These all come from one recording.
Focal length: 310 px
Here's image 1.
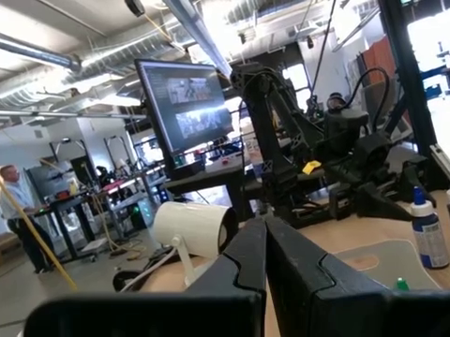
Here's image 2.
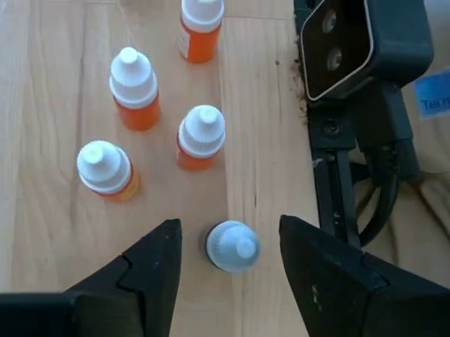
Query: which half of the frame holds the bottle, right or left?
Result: Left.
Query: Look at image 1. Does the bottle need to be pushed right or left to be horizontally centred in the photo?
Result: Left.
